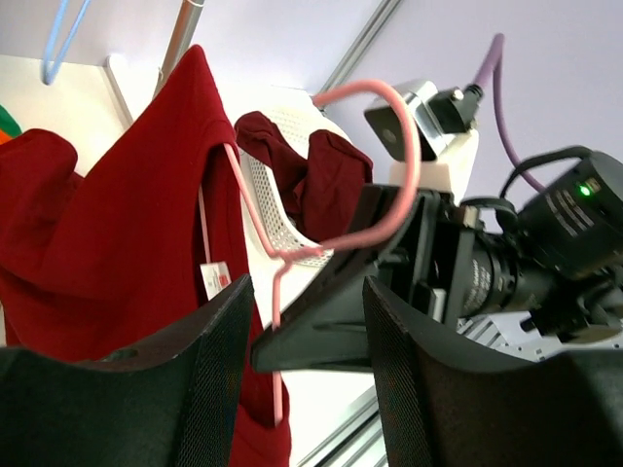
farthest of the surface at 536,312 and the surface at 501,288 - the surface at 536,312
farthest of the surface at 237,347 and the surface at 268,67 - the surface at 268,67
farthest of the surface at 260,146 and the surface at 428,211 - the surface at 260,146
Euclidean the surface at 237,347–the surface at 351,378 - 51 centimetres
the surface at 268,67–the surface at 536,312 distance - 82 centimetres
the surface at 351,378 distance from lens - 59 centimetres
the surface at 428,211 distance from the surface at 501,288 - 8 centimetres
